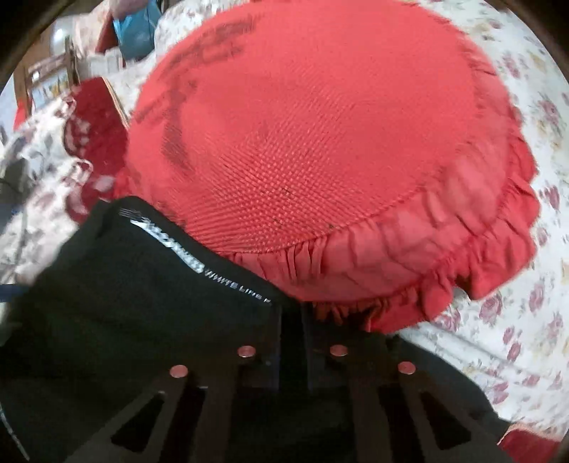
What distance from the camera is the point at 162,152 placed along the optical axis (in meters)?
0.12

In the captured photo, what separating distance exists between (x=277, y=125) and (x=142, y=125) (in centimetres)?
13.7

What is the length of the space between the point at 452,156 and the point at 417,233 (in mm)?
40

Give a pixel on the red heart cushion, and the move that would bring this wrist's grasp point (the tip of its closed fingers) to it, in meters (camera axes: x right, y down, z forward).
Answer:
[320,142], offset (0.014, -0.085, -0.042)

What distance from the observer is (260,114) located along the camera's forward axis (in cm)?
9.3

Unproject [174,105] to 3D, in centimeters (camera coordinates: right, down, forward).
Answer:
(-7.8, -10.3, 11.4)

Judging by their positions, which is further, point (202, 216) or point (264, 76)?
point (202, 216)

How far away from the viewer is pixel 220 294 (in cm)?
12.0

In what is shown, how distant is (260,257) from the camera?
0.376ft

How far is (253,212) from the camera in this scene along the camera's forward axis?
10.7 cm

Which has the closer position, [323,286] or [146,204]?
[323,286]

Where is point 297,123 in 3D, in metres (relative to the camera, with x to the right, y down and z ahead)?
(0.005, -0.059, 0.088)

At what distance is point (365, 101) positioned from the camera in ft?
0.25

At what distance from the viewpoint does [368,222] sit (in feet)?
0.30

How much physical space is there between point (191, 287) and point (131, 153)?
0.14 metres

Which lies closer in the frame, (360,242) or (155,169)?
(360,242)

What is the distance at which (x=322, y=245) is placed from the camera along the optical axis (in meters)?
0.10

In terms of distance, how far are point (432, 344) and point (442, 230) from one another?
0.16 metres
